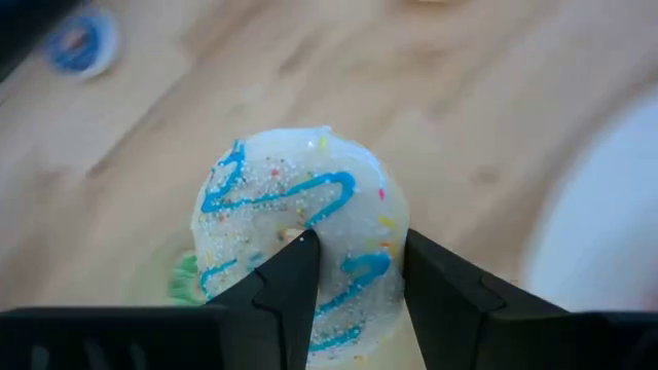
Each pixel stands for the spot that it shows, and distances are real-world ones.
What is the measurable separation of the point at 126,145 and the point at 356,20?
7.38 inches

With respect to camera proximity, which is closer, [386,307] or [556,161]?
[386,307]

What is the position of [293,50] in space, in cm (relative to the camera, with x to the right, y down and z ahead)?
(-2.7, -9.7, 23.4)

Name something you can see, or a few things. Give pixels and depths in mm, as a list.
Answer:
- white-iced donut [298,231]: 98 mm

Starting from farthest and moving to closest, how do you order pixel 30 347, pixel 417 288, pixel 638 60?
pixel 638 60
pixel 417 288
pixel 30 347

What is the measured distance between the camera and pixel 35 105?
244 millimetres

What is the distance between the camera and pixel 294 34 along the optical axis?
0.766 ft

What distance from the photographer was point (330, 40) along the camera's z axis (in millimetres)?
232

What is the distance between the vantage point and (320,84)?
233 millimetres

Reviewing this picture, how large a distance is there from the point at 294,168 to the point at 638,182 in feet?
0.819

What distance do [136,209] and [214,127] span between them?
0.083m

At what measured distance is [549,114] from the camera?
8.89 inches

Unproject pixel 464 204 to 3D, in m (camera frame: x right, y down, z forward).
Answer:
(0.092, 0.011, 0.230)

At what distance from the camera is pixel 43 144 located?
0.800 ft

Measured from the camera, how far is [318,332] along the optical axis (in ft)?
0.316

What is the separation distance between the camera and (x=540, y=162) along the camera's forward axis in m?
0.227

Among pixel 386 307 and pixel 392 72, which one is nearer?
pixel 386 307

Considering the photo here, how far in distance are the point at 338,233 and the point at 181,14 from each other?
22.8 centimetres
